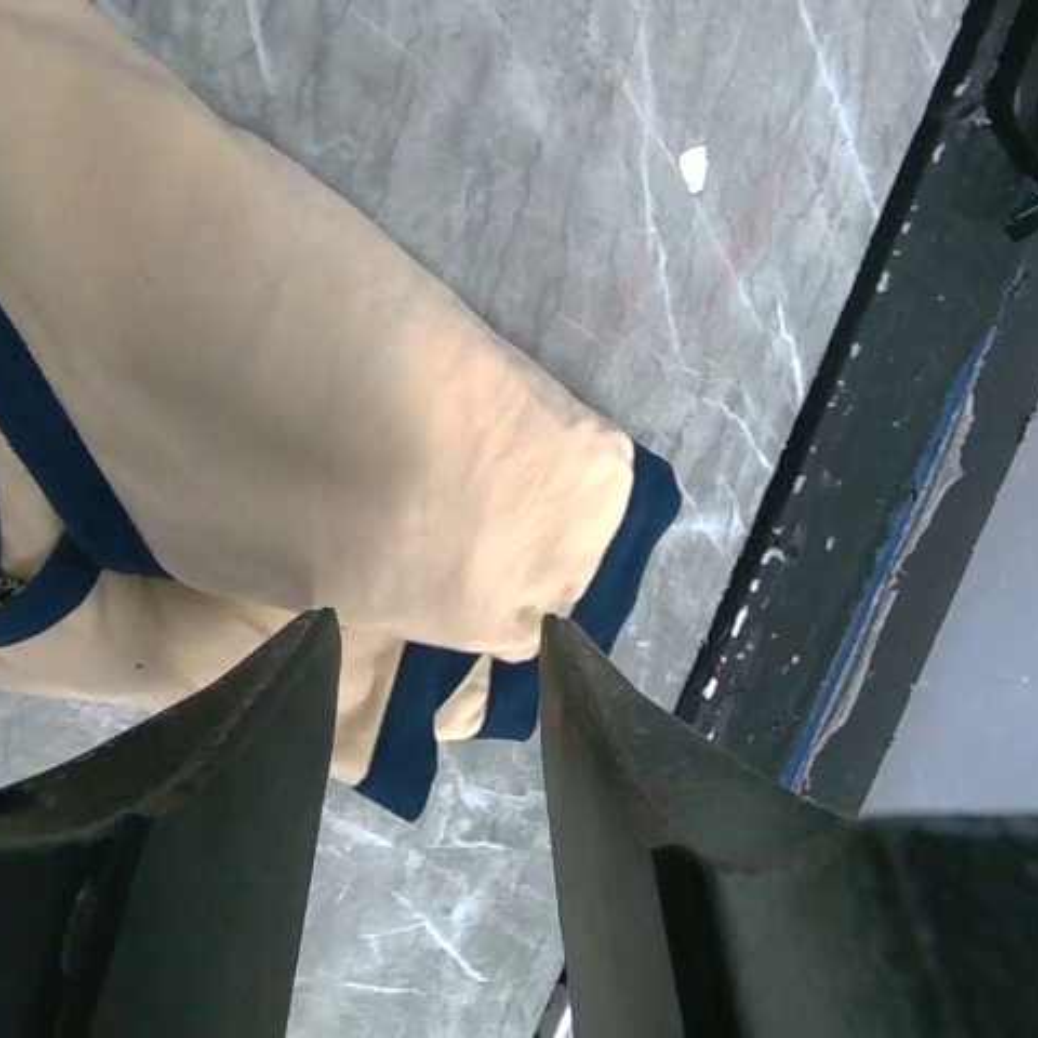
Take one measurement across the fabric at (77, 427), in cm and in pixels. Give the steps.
Real size ≈ 9.3 cm
Edges: (14, 689), (164, 69)
Size in the image = √((164 - 14)² + (689 - 69)²) = 638 px
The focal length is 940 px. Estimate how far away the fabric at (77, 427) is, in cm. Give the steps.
Distance from the camera = focal length × real size / size in the image = 940 × 9.3 / 638 = 13.7 cm
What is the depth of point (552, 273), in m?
0.20
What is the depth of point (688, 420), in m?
0.23
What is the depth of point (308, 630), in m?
0.13
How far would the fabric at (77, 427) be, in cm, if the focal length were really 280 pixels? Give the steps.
Distance from the camera = focal length × real size / size in the image = 280 × 9.3 / 638 = 4.1 cm
